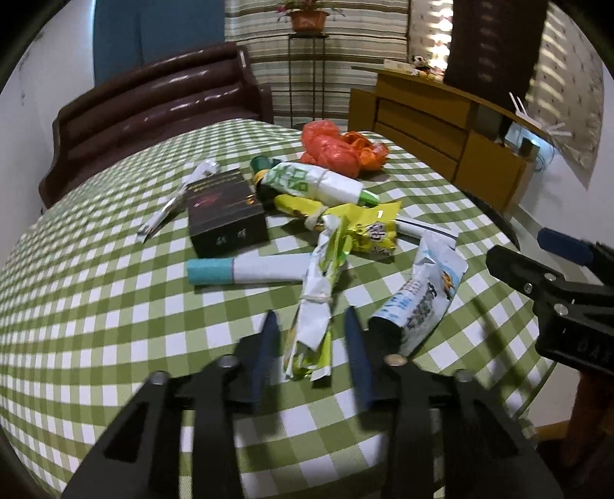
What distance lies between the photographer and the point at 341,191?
16.5cm

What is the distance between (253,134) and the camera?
386 mm

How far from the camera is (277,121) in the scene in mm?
1880

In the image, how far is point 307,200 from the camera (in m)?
0.167

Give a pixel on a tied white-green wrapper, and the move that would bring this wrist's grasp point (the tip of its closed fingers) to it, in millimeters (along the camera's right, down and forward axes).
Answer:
(313, 307), offset (2, -10, -13)

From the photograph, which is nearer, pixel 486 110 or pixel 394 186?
pixel 394 186

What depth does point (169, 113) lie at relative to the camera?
4.404 ft

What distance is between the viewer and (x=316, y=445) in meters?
0.083

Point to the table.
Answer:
(96, 307)

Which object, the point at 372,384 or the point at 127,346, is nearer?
the point at 372,384

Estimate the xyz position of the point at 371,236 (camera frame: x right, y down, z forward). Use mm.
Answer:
(40, -14, 149)

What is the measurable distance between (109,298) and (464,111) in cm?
134.5

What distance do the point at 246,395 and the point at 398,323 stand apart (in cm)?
6.8

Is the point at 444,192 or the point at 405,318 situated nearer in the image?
the point at 405,318

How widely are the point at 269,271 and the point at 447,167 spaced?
1329mm

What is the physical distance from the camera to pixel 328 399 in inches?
3.91

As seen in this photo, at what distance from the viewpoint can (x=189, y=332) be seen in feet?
0.399

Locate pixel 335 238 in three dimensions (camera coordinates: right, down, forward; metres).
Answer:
(0.015, -0.011, 0.137)

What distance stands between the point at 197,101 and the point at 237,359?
6.724 ft
